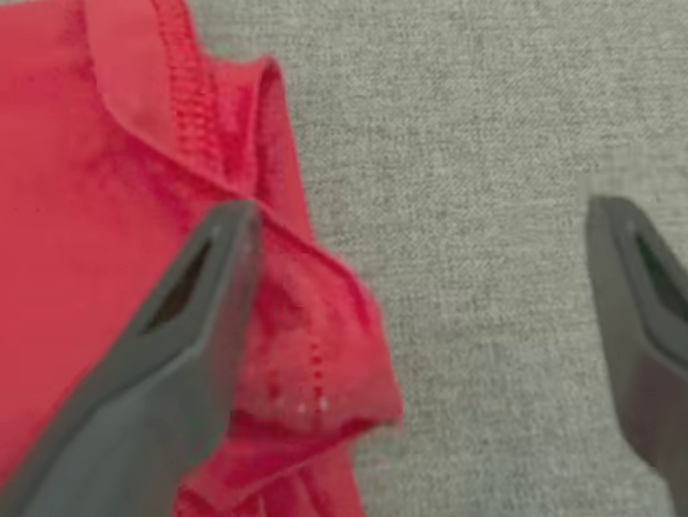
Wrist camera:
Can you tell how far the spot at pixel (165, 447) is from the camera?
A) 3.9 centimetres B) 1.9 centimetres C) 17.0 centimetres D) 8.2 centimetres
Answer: D
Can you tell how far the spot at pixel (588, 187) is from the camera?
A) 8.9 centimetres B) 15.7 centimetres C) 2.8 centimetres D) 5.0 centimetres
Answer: B
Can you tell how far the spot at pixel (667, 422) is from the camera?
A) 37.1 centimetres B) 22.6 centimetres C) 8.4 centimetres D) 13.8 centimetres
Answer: C
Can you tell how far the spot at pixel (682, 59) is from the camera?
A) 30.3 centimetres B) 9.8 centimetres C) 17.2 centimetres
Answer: C
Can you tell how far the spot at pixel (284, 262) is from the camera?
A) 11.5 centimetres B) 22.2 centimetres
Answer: A
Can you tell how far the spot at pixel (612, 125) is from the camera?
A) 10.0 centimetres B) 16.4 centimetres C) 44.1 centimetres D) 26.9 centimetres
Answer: B
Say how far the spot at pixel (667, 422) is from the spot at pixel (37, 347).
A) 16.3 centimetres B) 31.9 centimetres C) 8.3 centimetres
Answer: C
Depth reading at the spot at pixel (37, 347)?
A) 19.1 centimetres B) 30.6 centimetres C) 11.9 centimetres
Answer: C
